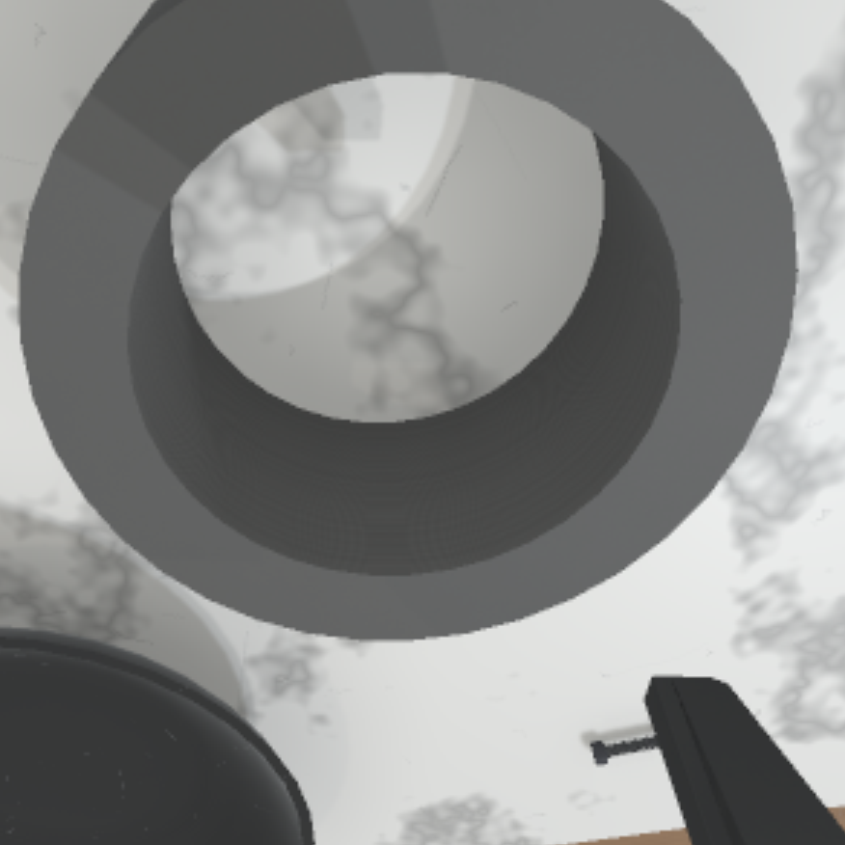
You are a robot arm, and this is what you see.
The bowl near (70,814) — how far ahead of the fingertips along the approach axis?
7.6 centimeters

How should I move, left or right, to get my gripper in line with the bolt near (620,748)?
right

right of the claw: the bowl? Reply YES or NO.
NO

